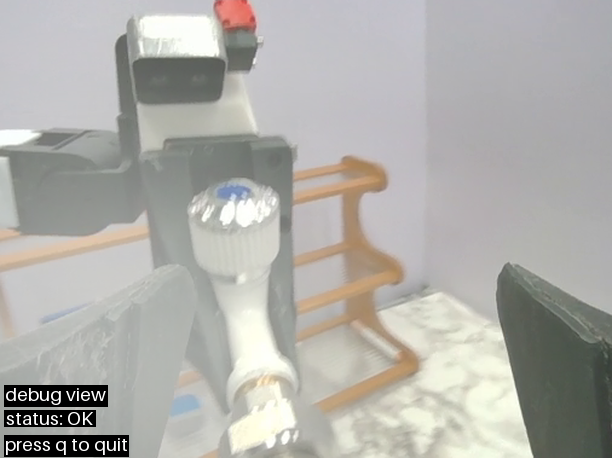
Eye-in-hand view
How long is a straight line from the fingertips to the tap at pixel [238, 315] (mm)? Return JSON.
{"answer_mm": 100}
